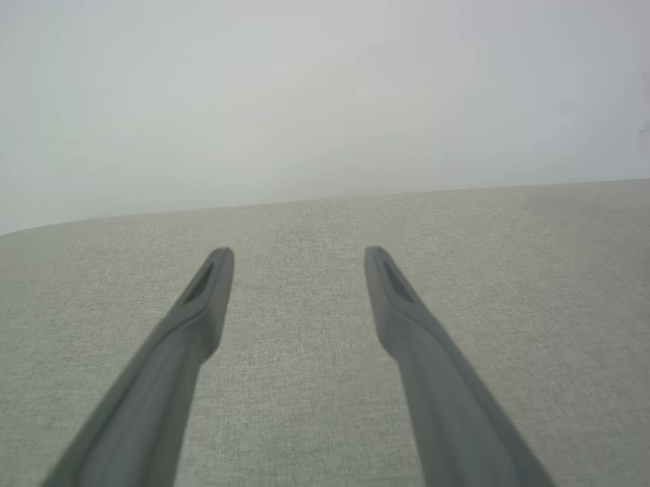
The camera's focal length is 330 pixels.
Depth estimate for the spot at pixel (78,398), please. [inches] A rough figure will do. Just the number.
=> 8
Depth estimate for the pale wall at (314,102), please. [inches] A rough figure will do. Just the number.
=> 21
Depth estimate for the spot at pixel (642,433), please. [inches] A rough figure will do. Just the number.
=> 7
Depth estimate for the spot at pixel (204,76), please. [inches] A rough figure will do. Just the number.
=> 20
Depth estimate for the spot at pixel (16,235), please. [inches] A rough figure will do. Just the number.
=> 15
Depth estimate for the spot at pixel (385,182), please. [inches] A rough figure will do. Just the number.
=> 25
